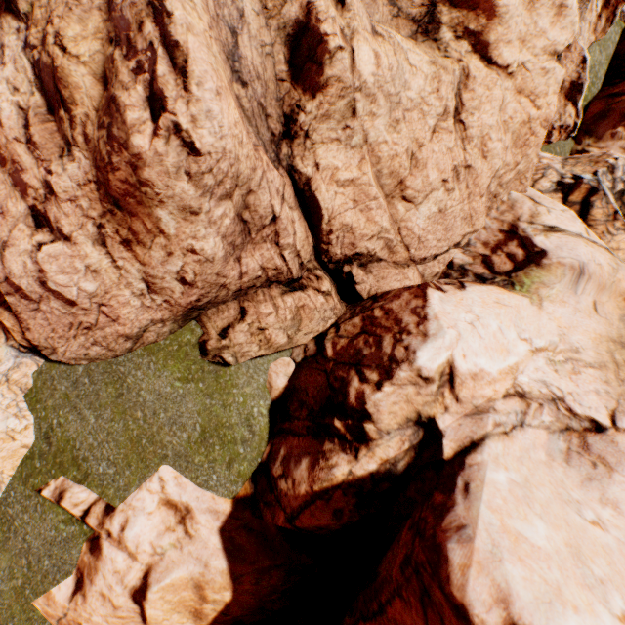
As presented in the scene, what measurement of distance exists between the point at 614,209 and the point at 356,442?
27.0ft

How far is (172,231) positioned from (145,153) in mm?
1205

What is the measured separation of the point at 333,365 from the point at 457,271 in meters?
3.87

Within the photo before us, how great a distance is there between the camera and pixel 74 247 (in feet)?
18.0

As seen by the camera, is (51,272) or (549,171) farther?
(549,171)

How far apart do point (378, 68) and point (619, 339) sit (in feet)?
24.4

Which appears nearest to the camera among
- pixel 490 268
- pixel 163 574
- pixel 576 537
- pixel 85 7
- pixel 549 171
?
pixel 576 537

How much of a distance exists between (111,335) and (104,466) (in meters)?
2.65

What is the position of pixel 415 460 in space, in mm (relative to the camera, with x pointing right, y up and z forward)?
(1652, -2373, 5012)

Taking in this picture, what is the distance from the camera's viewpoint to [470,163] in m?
6.79

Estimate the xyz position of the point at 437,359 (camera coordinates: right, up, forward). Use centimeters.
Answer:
(208, -79, 518)

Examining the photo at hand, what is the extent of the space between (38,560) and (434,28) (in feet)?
43.6

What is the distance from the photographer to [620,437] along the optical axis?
5250 millimetres

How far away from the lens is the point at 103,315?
6188 mm

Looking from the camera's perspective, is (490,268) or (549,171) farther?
(549,171)

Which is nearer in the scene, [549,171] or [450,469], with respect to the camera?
[450,469]

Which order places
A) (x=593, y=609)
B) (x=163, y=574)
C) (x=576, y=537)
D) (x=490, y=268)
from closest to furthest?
(x=593, y=609)
(x=576, y=537)
(x=163, y=574)
(x=490, y=268)

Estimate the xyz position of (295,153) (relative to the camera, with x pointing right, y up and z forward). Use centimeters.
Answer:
(-33, 305, 602)

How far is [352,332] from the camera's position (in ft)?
21.1

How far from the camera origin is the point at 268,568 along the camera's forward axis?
5.87 meters

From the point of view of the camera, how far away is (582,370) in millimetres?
6012

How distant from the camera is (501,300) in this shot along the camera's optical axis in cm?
628

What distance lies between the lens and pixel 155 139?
4.38 metres
